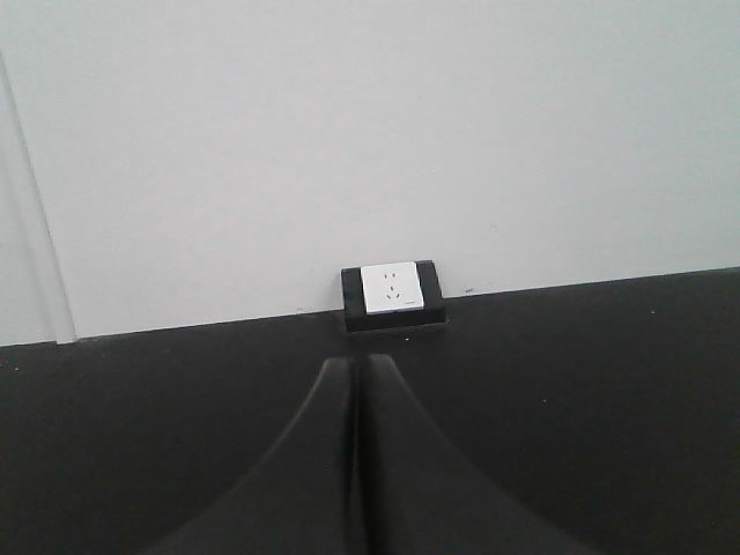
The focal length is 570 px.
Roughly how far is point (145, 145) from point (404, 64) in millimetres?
381

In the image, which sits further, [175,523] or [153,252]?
[153,252]

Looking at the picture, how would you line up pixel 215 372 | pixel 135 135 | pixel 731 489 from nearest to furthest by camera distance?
pixel 731 489 < pixel 215 372 < pixel 135 135

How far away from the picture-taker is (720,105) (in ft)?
2.73

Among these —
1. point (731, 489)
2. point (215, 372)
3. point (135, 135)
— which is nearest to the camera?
point (731, 489)

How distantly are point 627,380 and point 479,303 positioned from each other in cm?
26.7

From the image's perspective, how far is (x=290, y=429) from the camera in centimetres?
8.6

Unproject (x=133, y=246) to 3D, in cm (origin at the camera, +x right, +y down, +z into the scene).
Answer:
(-33.0, -0.9, 84.9)

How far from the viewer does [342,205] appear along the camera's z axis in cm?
84.9

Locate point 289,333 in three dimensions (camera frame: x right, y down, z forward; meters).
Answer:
(-0.096, 0.118, 0.830)

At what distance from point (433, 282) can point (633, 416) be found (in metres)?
0.34

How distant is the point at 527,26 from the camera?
0.78 meters

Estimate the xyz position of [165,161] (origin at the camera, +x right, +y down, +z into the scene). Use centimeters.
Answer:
(-27.0, -13.1, 81.3)

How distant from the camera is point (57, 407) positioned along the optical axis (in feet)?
2.28

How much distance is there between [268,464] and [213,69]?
775 mm

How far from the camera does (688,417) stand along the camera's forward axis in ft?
1.84

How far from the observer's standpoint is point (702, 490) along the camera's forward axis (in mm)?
468

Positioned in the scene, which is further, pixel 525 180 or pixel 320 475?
pixel 525 180

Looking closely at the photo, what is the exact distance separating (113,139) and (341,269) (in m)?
0.37

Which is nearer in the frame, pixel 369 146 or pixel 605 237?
pixel 369 146

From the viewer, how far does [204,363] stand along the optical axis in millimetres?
767

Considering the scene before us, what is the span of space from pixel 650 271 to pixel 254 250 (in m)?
0.63

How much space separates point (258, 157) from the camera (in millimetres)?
819
